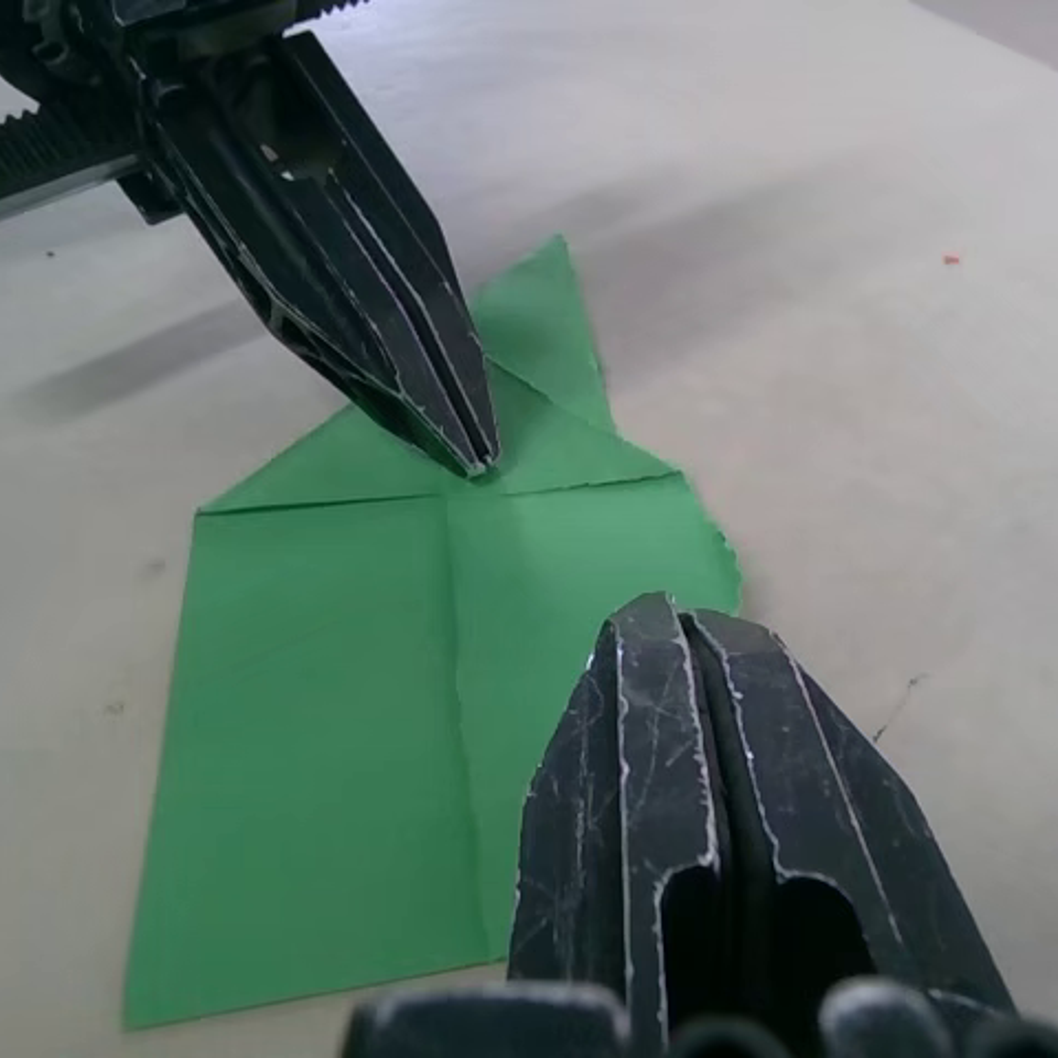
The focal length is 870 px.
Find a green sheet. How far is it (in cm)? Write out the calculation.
Location: (386, 633)
Opposite edges: (140, 898), (680, 476)
Size in pixels = √((680 − 140)² + (898 − 476)²) = 685 px
Real size ≈ 9.9 cm
Depth = focal length × real size / size in pixels = 870 × 9.9 / 685 = 12.6 cm
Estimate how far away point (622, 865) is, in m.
0.059
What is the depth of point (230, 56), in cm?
13.7
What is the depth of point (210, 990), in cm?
10.0
